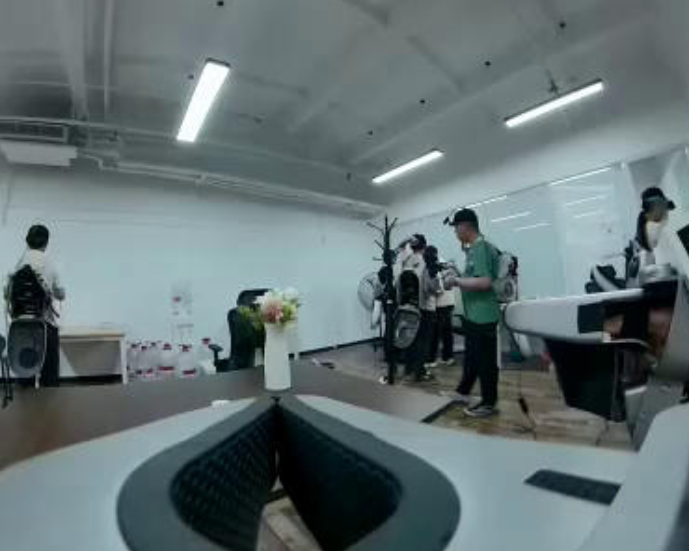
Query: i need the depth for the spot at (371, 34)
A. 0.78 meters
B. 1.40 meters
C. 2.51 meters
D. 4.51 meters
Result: C. 2.51 meters
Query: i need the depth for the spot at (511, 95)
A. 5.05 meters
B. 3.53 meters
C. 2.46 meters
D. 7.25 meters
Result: B. 3.53 meters
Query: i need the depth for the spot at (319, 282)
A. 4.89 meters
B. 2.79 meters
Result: A. 4.89 meters
